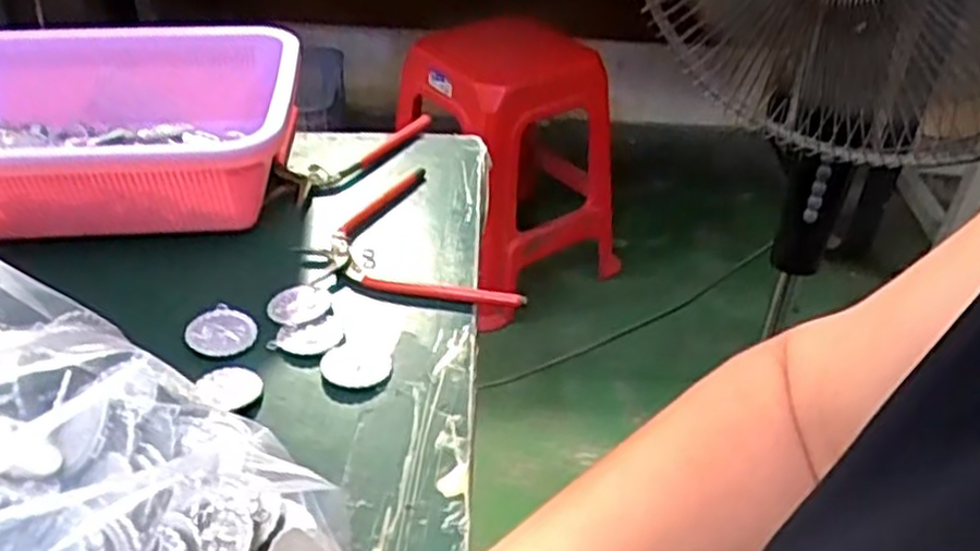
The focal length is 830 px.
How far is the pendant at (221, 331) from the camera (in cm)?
47.5
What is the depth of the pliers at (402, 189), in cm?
54.0
